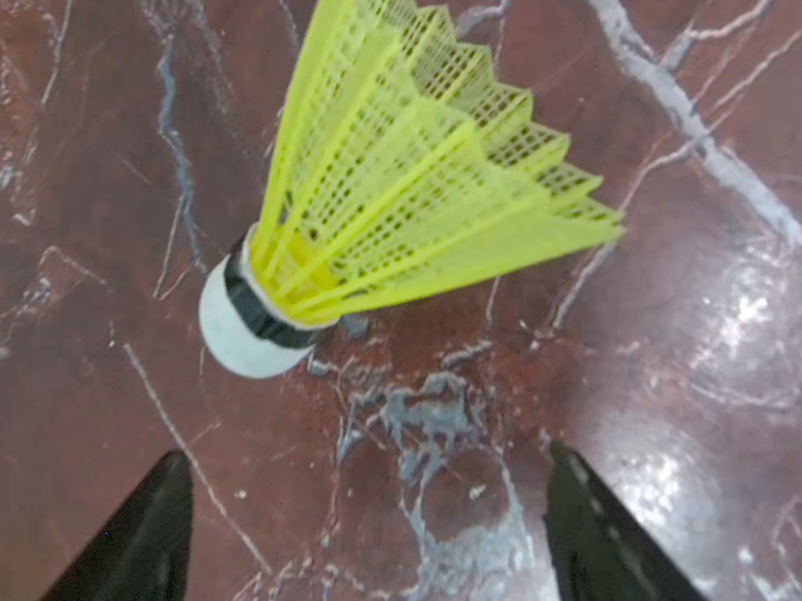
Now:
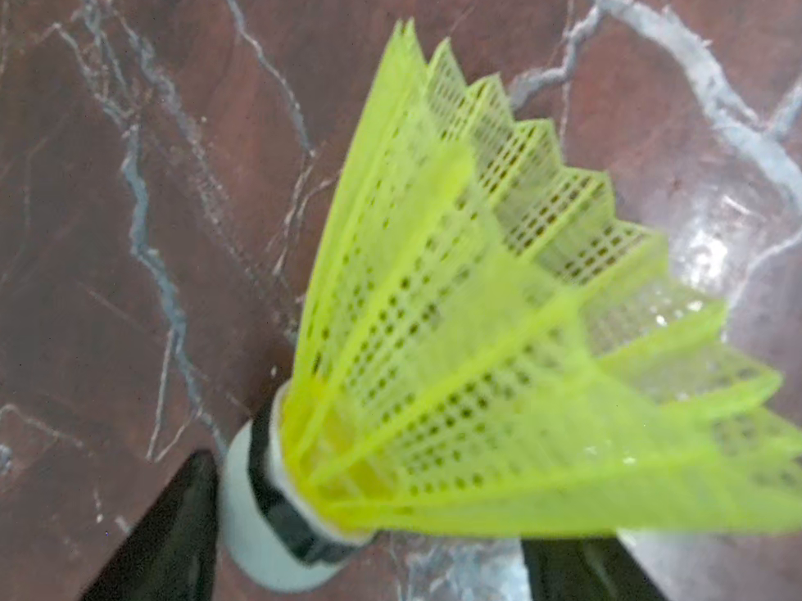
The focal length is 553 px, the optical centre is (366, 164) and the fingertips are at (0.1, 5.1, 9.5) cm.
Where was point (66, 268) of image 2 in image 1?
[108, 142]
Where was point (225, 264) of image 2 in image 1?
[228, 146]
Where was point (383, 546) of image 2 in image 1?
[331, 382]
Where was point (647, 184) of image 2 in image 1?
[562, 102]
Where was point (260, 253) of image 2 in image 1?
[255, 139]
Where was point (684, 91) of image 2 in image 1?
[595, 29]
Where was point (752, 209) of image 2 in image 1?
[645, 126]
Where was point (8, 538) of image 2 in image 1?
[40, 354]
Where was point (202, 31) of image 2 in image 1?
out of view
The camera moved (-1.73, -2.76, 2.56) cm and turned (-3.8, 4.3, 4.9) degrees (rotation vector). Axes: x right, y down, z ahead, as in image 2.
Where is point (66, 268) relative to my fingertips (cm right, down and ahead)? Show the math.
Match in image 1: (108, 142)
Lens distortion: small
Without the rotation = (108, 142) rotated by (3.8, -4.3, -4.9) degrees = (52, 129)
Parallax in y = 129 - 268 = -139 px
Pixels from centre = 129 - 164 = -35 px
Depth = (focal length × move down - pixels from centre × move ahead) / parallax = (553 × (-2.76) - (-35) × 2.56) / (-139) = (-1526.28 - (-89.6)) / (-139) = -1436.68 / (-139) = 10.3 cm
Right of the camera ≈ -5.5 cm
Down from the camera ≈ 1.8 cm
Offset = (right, down, depth) - fingertips = (-5.5, 1.8, 10.3) - (0.1, 5.1, 9.5) = (-5.6, -3.3, 0.8) cm
Between the fingers? no
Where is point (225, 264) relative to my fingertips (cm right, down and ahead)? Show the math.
Match in image 1: (228, 146)
Lens distortion: small
Without the rotation = (228, 146) rotated by (3.8, -4.3, -4.9) degrees = (180, 122)
Parallax in y = 122 - 264 = -142 px
Pixels from centre = 122 - 164 = -42 px
Depth = (focal length × move down - pixels from centre × move ahead) / parallax = (553 × (-2.76) - (-42) × 2.56) / (-142) = (-1526.28 - (-107.52)) / (-142) = -1418.76 / (-142) = 10.0 cm
Right of the camera = (x - centre x) × depth / focal length = (225 - 366) × 10.0 / 553 = -2.5 cm
Down from the camera = (y - centre y) × depth / focal length = (264 - 164) × 10.0 / 553 = 1.8 cm
Offset = (right, down, depth) - fingertips = (-2.5, 1.8, 10.0) - (0.1, 5.1, 9.5) = (-2.6, -3.3, 0.5) cm
Between the fingers? no
